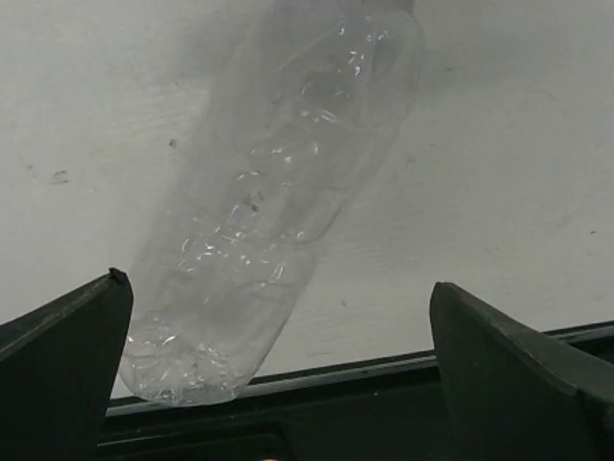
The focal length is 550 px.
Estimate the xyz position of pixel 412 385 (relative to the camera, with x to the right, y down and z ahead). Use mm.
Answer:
(59, 87, 309)

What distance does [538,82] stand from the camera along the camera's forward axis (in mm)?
216

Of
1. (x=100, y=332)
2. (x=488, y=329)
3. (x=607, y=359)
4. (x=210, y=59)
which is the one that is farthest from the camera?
(x=607, y=359)

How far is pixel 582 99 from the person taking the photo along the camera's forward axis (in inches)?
8.66

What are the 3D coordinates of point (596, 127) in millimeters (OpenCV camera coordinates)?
(118, -42, 227)

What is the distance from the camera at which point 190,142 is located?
0.23 m

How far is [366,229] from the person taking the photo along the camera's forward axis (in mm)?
251

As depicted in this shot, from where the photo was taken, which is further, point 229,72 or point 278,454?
point 278,454

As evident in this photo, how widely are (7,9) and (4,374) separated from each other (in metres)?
0.16

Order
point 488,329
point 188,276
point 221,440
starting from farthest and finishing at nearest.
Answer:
point 221,440
point 188,276
point 488,329

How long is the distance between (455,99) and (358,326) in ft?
0.41

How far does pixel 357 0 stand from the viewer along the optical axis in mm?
197

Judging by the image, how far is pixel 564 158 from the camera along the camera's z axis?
234 mm

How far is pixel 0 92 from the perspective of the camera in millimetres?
213

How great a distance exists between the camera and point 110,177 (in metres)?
0.23

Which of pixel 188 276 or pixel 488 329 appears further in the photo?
pixel 188 276

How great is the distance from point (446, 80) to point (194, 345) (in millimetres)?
145

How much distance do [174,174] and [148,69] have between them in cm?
4.5

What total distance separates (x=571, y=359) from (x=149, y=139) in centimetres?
18.1

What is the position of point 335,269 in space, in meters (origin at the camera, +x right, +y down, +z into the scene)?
(0.013, 0.018, 0.263)

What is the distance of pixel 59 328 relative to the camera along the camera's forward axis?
10.6cm

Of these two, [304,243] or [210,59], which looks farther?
[304,243]

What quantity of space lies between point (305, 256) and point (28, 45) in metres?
0.13
